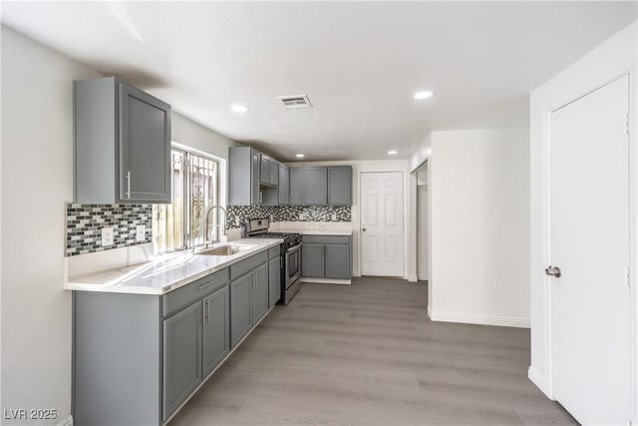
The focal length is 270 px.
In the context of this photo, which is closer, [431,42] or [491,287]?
[431,42]

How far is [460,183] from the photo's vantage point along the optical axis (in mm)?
3232

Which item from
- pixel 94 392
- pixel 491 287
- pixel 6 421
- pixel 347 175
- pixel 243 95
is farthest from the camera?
pixel 347 175

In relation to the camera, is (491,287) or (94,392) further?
(491,287)

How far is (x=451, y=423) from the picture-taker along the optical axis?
1.74 m

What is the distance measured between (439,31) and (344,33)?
18.9 inches

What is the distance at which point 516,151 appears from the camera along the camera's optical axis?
313 cm

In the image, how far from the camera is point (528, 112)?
2.61 m

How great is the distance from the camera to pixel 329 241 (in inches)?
194

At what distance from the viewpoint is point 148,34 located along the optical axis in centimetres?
142

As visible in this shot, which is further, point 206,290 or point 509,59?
point 206,290

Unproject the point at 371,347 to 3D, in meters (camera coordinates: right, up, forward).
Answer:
(0.51, -1.32, 2.69)

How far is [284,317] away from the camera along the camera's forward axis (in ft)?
11.2

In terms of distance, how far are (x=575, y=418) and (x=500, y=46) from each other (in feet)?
7.68

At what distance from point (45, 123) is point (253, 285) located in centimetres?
204

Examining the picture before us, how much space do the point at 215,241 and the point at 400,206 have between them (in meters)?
3.43

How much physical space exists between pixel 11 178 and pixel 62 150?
0.32m

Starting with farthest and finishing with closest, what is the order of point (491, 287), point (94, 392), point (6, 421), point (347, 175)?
point (347, 175) → point (491, 287) → point (94, 392) → point (6, 421)

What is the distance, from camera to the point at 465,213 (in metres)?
3.23

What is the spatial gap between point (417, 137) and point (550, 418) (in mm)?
2922

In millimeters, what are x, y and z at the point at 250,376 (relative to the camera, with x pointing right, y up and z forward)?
(-553, -1324, 2217)

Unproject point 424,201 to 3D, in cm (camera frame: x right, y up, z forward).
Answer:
(199, 23, 517)

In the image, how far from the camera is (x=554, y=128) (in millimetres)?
1938
